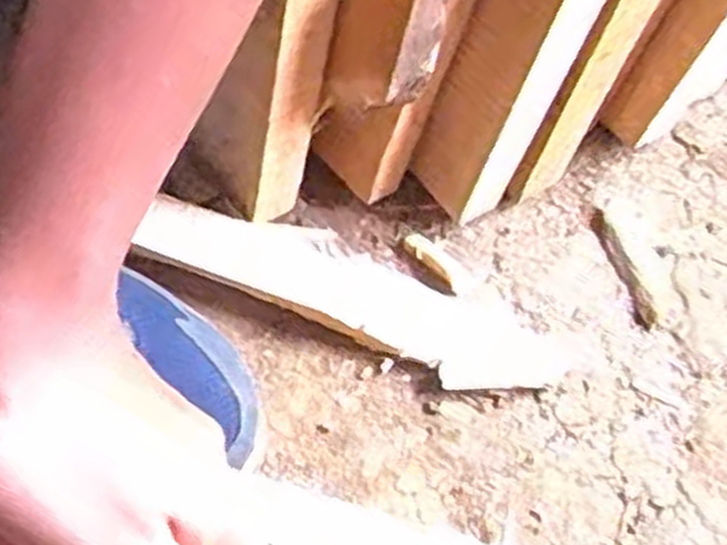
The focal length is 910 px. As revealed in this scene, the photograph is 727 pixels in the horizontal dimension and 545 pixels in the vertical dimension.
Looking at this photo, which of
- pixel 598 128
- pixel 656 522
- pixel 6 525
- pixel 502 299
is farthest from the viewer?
pixel 598 128

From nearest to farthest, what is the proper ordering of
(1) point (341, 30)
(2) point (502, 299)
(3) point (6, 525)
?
(3) point (6, 525), (1) point (341, 30), (2) point (502, 299)

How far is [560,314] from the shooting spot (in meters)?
0.53

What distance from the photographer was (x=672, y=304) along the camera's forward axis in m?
0.55

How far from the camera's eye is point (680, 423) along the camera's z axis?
513mm

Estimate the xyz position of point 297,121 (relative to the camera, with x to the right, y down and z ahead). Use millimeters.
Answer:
(-33, -76, 455)

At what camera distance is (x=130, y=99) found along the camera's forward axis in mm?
199

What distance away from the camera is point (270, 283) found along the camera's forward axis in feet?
1.61

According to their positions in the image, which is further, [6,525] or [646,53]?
[646,53]

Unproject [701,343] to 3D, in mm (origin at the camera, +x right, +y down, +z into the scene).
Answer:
(196, 41, 536)

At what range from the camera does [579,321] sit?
0.53 m

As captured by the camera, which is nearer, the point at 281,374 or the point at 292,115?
the point at 292,115

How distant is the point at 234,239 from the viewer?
19.64 inches

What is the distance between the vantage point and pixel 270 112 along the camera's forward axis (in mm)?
436

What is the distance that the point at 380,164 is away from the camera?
50.7cm

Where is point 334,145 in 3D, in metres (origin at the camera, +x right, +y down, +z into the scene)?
(-0.017, -0.073, 0.518)

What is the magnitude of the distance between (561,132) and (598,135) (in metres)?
0.08

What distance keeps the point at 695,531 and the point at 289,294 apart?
9.72 inches

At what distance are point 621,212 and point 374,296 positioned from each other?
0.580 feet

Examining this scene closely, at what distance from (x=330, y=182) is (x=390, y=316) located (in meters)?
0.10

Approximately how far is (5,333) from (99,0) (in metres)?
0.08

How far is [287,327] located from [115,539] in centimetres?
28.0

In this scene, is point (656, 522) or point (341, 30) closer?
point (341, 30)
